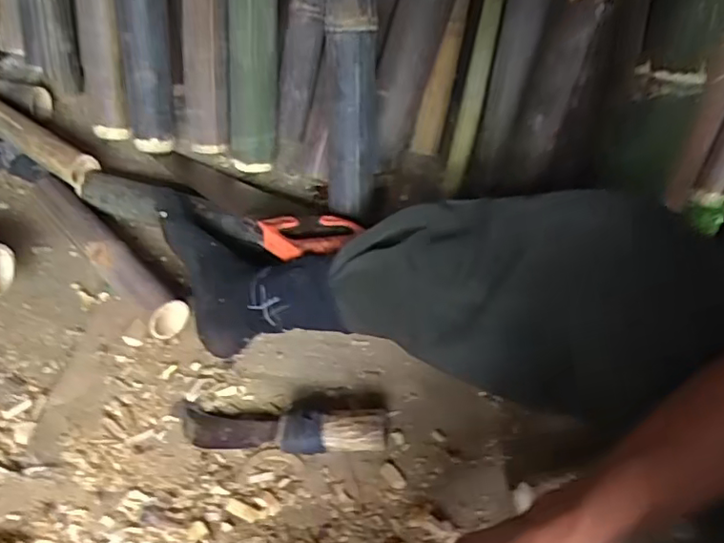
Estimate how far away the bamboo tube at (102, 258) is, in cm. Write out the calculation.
Edges: (34, 183), (181, 333)
Actual size ≈ 29.7 cm
Size in pixels = √((181 − 34)² + (333 − 183)²) = 210 px
Focal length ≈ 600 px
Distance = focal length × actual size ÷ size in pixels = 600 × 29.7 ÷ 210 = 84.9 cm
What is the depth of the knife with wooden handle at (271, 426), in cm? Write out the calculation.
Edges: (183, 426), (388, 434)
Actual size ≈ 22.5 cm
Size in pixels = √((388 − 183)² + (434 − 426)²) = 205 px
Distance = focal length × actual size ÷ size in pixels = 600 × 22.5 ÷ 205 = 65.9 cm
